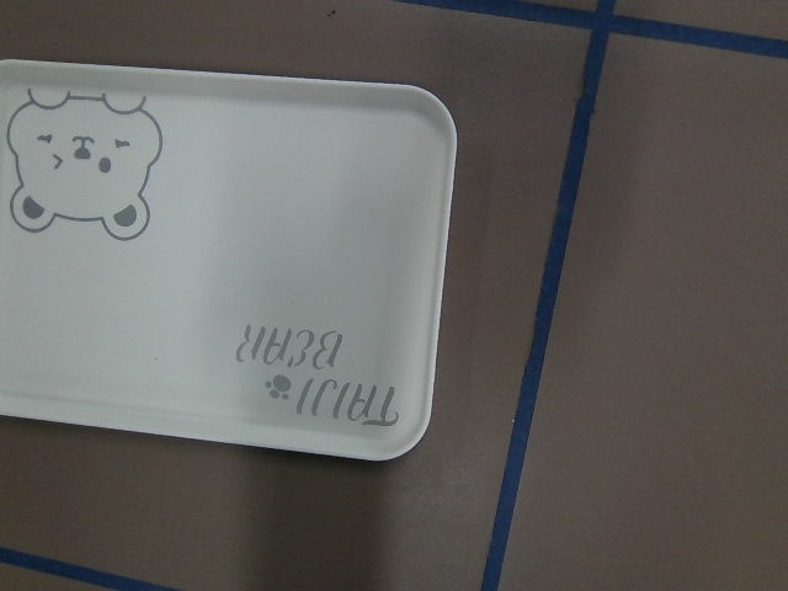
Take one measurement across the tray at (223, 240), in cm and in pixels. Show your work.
True span: about 22.5 cm
Edges: (206, 439), (229, 74)
Span in pixels = sqrt((229 - 206)^2 + (439 - 74)^2) = 366 px
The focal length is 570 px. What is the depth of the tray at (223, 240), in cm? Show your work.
Depth = focal length * true span / span in pixels = 570 * 22.5 / 366 = 35.0 cm
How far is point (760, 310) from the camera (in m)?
0.331
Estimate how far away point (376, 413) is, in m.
0.350
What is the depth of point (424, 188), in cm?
34.1
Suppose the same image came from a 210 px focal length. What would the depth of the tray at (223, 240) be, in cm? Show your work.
Depth = focal length * true span / span in pixels = 210 * 22.5 / 366 = 12.9 cm
